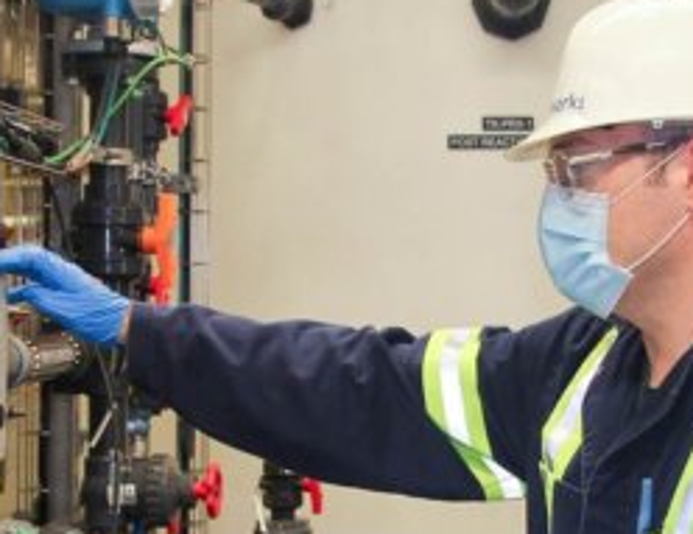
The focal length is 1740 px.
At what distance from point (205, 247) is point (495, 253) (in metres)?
0.70

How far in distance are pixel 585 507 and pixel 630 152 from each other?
0.41 meters

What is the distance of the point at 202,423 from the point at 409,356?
12.4 inches

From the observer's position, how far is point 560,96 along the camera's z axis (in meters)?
2.11

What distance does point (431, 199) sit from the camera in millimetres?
4252

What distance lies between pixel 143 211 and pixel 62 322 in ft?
2.37

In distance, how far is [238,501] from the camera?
4.40 metres

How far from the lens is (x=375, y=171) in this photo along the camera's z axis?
14.0 ft

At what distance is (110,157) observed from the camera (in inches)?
117

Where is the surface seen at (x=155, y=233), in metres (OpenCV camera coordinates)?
(-0.34, -0.06, 3.07)

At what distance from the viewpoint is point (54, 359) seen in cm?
266

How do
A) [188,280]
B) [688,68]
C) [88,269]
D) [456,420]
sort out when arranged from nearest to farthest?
[688,68] < [456,420] < [88,269] < [188,280]

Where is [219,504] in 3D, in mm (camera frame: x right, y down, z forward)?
(-299, 559, 4059)

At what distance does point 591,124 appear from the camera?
6.68ft

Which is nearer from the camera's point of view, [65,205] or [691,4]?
[691,4]

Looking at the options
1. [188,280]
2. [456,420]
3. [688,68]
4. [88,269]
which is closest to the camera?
[688,68]

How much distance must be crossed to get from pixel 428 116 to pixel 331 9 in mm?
357

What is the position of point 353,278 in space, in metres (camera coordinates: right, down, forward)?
(0.02, 0.03, 4.28)

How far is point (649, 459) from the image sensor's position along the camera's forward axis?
1.94 m

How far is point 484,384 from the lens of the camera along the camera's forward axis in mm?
2360

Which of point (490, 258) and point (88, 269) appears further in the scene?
point (490, 258)

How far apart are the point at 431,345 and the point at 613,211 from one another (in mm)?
450

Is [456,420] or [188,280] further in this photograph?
[188,280]
